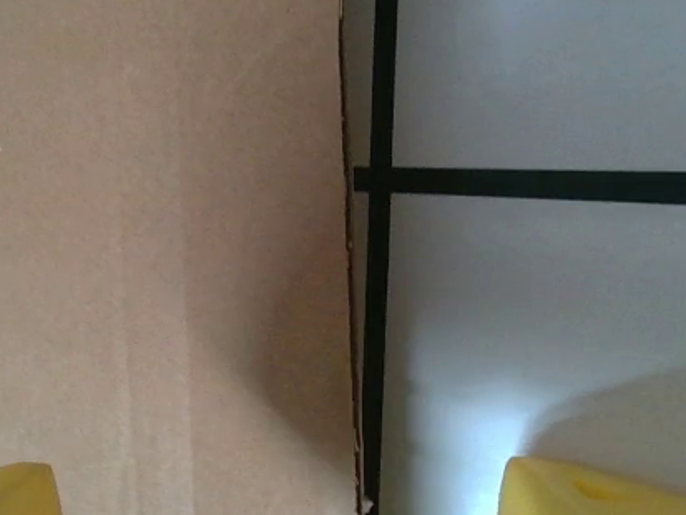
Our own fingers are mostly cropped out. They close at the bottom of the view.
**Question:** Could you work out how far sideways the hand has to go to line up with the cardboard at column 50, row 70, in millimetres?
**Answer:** left 55 mm

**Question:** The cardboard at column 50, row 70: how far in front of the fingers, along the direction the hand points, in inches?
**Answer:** 3.8 in

